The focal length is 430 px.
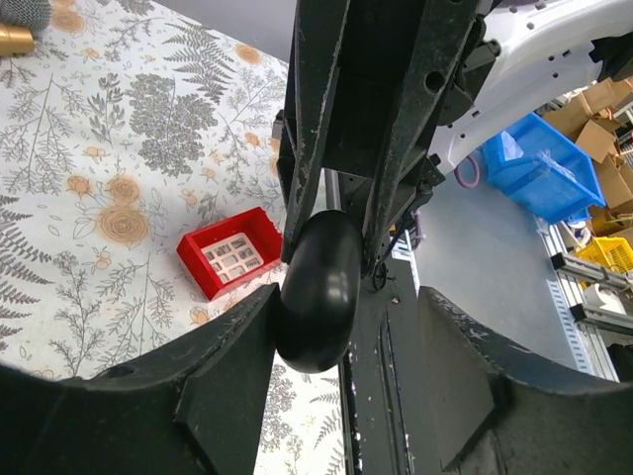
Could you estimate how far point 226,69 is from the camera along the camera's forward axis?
24.50 inches

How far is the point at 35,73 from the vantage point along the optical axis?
1.538 ft

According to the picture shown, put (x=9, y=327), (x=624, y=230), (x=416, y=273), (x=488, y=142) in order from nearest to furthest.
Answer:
(x=9, y=327), (x=416, y=273), (x=488, y=142), (x=624, y=230)

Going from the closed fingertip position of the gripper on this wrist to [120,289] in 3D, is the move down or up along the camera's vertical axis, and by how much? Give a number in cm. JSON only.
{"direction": "down", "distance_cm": 2.7}

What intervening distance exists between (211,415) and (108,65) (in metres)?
0.549

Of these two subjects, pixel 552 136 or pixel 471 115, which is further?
pixel 552 136

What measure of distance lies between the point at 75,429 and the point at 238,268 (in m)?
0.421

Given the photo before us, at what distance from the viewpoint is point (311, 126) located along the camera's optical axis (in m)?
0.163

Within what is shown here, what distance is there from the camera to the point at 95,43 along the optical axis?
53.0 cm

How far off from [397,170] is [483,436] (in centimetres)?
10.6

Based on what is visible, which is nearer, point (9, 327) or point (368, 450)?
point (9, 327)

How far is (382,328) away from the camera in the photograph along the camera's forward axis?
20.46 inches

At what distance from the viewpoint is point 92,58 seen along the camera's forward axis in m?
0.515

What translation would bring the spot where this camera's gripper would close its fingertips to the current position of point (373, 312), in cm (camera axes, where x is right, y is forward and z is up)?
(6.1, 37.6, -7.3)

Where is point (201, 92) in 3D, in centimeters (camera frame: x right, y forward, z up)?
(-15.0, 57.4, 19.0)

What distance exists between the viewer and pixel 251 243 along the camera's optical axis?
1.608 ft

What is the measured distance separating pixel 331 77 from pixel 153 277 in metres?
0.316

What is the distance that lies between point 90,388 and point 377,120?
0.181m

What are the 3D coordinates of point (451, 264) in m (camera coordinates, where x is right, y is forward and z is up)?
(0.212, 0.649, -0.043)

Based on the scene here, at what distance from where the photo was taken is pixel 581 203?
826 mm

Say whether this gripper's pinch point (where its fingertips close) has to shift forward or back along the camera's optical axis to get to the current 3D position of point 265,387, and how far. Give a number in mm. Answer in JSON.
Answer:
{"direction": "back", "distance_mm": 19}

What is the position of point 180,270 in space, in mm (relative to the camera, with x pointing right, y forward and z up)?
(-134, 436, -33)

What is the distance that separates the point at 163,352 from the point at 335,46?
0.423 ft

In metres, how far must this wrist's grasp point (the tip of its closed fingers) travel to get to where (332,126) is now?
0.096

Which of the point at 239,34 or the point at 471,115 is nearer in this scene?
the point at 471,115

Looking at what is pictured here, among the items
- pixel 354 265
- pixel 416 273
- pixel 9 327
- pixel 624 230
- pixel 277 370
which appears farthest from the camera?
pixel 624 230

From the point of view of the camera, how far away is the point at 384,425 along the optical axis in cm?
45.4
